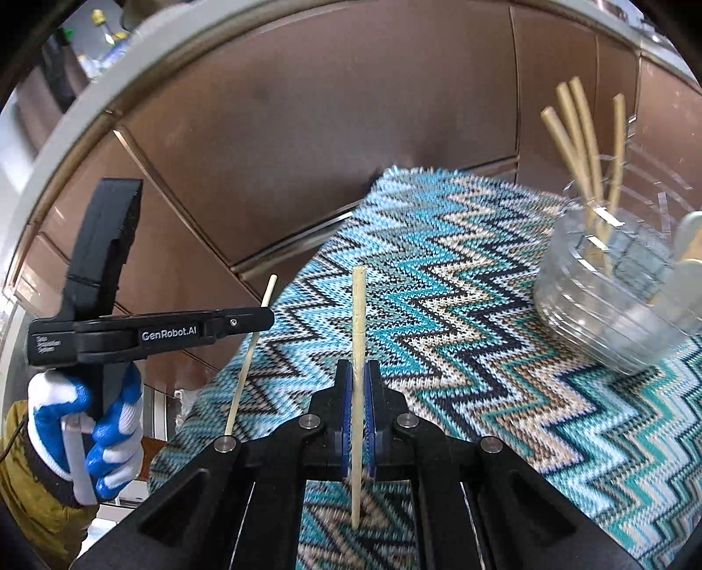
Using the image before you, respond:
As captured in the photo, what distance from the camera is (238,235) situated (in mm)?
382

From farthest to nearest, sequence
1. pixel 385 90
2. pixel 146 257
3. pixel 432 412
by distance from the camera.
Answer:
pixel 146 257, pixel 385 90, pixel 432 412

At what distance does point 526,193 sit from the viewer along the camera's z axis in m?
0.271

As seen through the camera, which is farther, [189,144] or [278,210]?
[278,210]

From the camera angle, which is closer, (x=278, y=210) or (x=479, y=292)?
(x=479, y=292)

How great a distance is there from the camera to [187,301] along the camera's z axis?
43.8 cm

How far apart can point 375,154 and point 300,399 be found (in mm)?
328

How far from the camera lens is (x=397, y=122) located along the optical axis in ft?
1.031

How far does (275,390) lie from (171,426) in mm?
827

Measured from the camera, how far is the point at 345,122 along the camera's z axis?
0.298 m

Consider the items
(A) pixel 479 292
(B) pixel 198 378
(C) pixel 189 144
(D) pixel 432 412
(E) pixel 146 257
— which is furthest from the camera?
(B) pixel 198 378

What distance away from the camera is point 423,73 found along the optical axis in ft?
0.848

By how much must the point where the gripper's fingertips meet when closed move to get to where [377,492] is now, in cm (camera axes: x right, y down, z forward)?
(1.4, 10.7, 3.4)

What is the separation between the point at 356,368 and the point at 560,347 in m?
0.180

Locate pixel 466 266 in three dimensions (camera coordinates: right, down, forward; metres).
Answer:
(0.105, -0.031, 0.247)

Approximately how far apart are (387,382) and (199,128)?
1.147 feet

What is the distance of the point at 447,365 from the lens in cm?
20.3

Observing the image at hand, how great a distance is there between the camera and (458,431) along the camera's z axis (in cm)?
17.2

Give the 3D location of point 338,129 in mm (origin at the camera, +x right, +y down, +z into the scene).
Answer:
(-25, -220, 303)

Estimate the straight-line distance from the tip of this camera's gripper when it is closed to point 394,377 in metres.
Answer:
0.091

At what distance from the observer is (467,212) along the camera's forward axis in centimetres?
28.4

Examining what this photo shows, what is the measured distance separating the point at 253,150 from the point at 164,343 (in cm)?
28.4

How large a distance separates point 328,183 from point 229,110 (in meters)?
0.178

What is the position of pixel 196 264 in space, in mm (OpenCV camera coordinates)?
(-266, -56, 388)

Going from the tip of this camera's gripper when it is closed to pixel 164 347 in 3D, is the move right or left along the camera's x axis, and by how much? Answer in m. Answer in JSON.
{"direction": "left", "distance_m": 0.092}

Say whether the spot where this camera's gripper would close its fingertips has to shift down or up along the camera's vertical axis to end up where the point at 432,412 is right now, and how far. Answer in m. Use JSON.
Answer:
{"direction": "down", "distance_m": 0.050}

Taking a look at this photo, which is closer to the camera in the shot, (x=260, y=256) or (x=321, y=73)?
(x=321, y=73)
